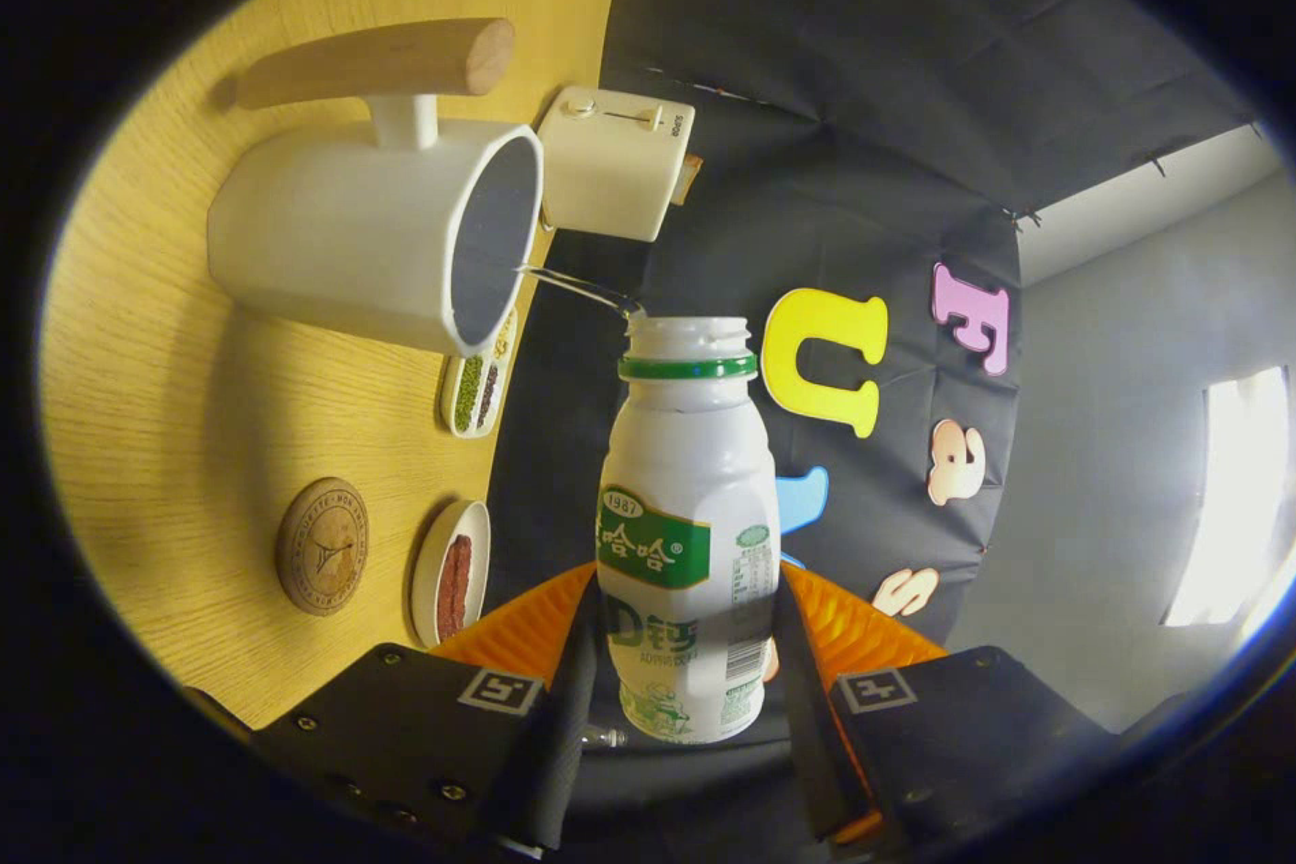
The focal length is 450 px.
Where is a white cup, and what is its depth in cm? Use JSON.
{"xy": [372, 222], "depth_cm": 7.2}
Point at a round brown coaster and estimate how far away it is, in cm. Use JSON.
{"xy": [341, 549], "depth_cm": 17.5}
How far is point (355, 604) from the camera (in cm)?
18.7
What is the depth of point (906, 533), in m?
0.897
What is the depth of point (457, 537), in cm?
38.3
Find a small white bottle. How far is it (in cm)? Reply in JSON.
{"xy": [687, 547], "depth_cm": 10.3}
